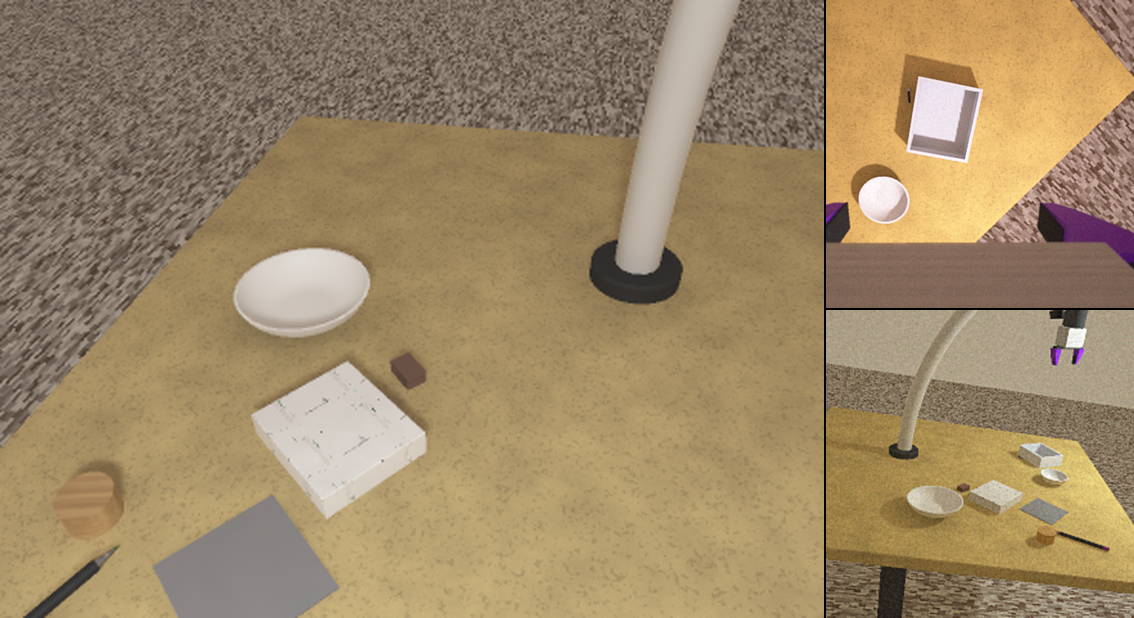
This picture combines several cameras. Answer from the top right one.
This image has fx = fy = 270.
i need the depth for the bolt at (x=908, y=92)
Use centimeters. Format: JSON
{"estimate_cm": 41.9}
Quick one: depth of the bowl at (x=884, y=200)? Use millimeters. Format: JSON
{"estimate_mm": 452}
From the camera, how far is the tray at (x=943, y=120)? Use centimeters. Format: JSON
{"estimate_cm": 43.9}
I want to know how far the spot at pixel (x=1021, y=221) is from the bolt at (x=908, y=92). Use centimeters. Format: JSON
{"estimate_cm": 102.0}
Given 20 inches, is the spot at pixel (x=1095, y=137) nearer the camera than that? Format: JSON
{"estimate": false}
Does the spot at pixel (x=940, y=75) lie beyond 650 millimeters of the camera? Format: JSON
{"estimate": false}
